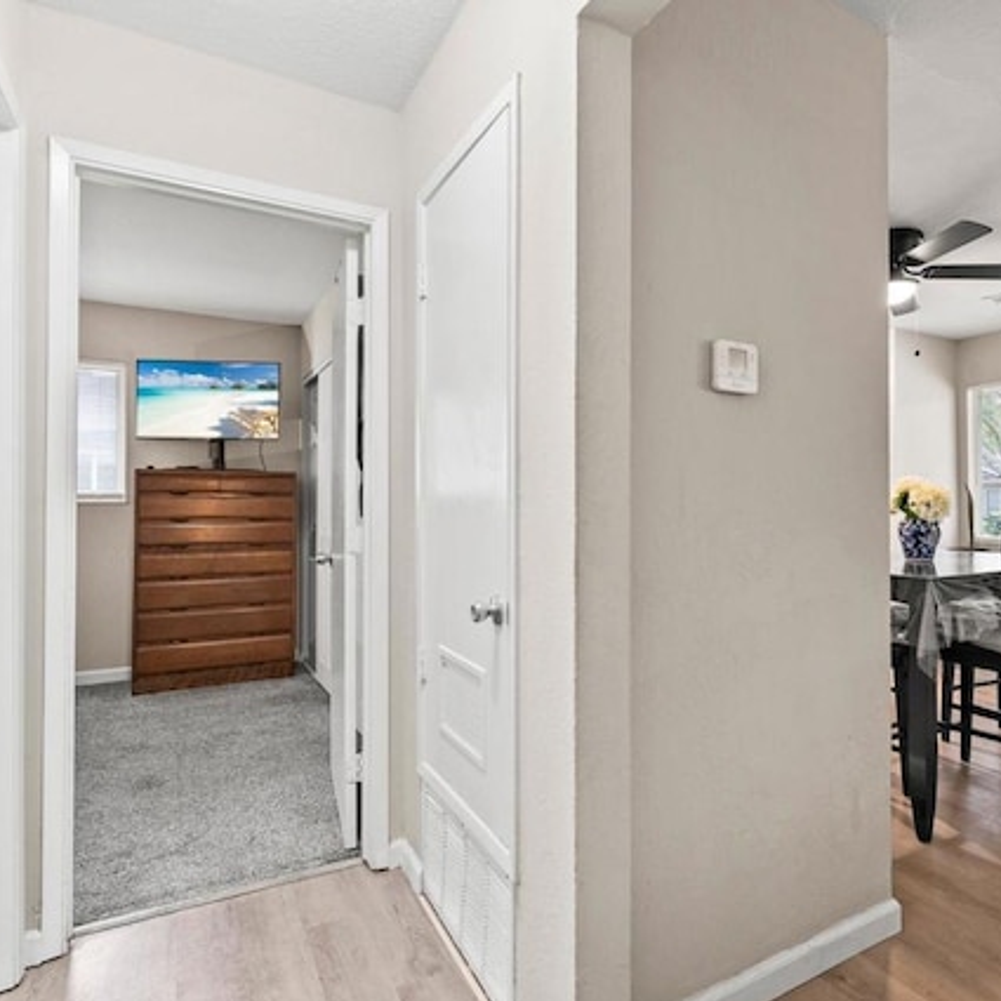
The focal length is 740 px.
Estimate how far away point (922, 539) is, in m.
3.10
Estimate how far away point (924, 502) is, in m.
3.07
